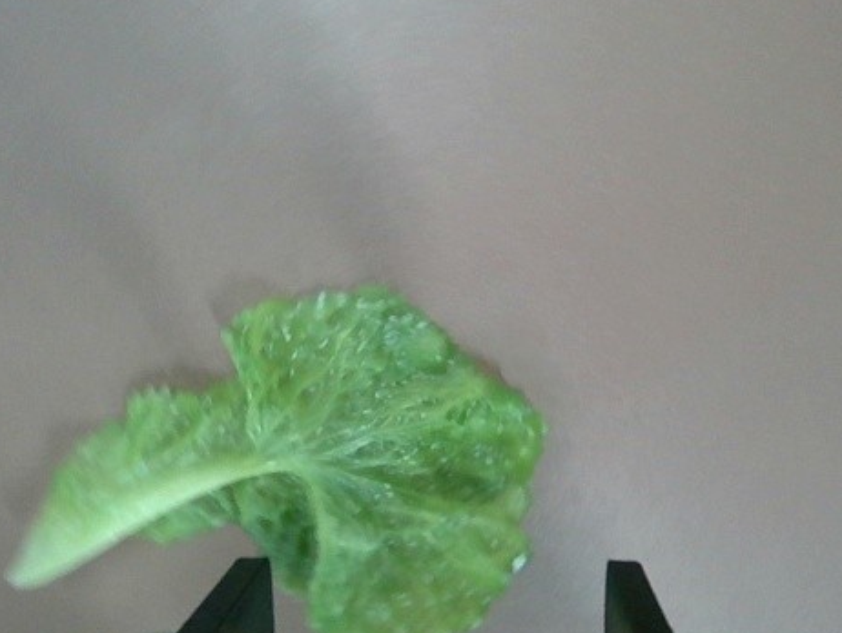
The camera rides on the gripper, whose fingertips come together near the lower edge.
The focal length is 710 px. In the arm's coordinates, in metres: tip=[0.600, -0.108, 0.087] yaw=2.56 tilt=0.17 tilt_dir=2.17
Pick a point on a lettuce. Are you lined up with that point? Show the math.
Lettuce: at (363, 451)
Where the gripper would land: (415, 492)
Error right in the picture ~ -0.016 m
Error up in the picture ~ 0.016 m
Picture right, in the arm's axes = (cos(yaw), sin(yaw)) = (cos(2.56), sin(2.56)) = (-0.836, 0.549)
Picture up, in the arm's axes = (-sin(yaw), cos(yaw)) = (-0.549, -0.836)
Move = error right * picture right + error up * picture up = -0.016 * (-0.836, 0.549) + 0.016 * (-0.549, -0.836) = (0.005, -0.022) m
Target = tip + move = (0.600, -0.108) + (0.005, -0.022) = (0.605, -0.130) m
Distance to move = sqrt(0.005**2 + (-0.022)**2) = 0.023 m
Lined up (within 0.02 m)? 0.023 >= 0.02, so no
